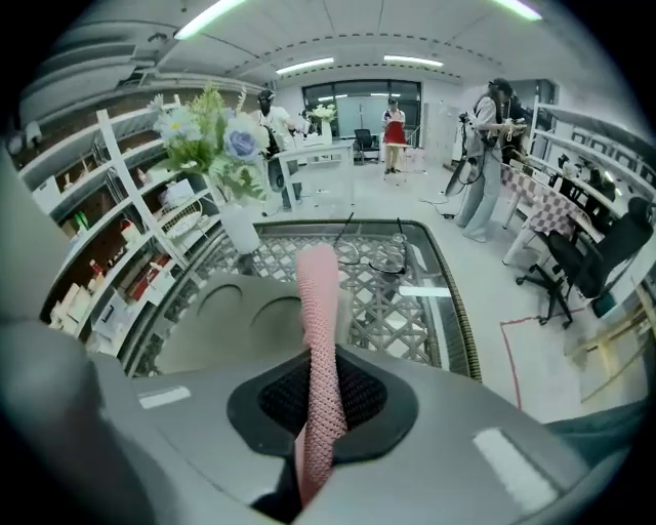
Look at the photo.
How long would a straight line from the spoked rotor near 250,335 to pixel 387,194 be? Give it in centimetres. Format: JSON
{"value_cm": null}

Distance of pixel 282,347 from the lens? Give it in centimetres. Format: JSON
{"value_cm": 15}

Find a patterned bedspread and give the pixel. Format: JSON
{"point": null}

